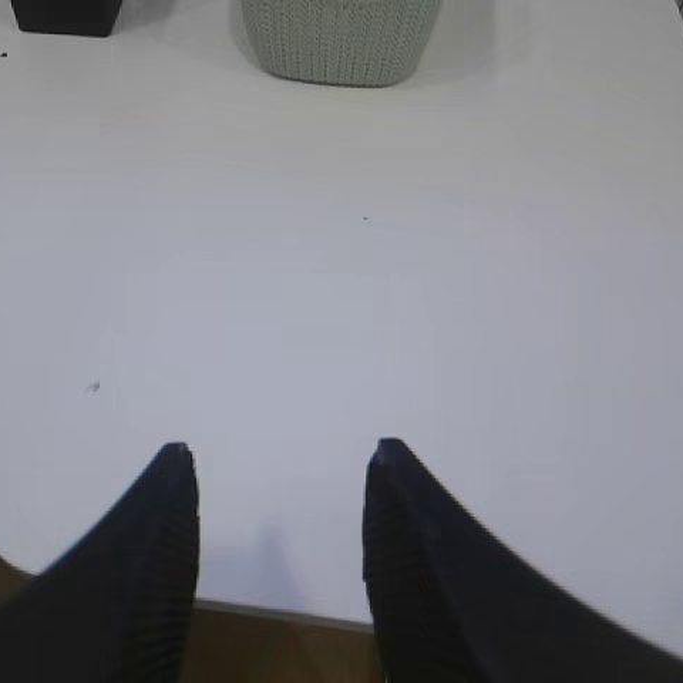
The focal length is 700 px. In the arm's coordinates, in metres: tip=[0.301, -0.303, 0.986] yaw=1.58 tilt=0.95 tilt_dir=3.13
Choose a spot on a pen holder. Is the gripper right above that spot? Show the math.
Pen holder: pixel (364, 43)
Where the gripper would land: (261, 623)
Gap right in the picture ≈ 0.073 m
Gap up in the picture ≈ 0.369 m
Picture right, in the arm's axes = (cos(yaw), sin(yaw)) = (cos(1.58), sin(1.58)) = (-0.009, 1.000)
Picture up, in the arm's axes = (-sin(yaw), cos(yaw)) = (-1.000, -0.009)
Move = gap right × picture right + gap up × picture up = 0.073 × (-0.009, 1.000) + 0.369 × (-1.000, -0.009) = (-0.370, 0.070) m
Target = tip + move = (0.301, -0.303) + (-0.370, 0.070) = (-0.069, -0.233) m
Length of the move = √((-0.370)² + 0.070²) = 0.377 m
Lined up (within 0.02 m)? 0.377 ≥ 0.02, so no
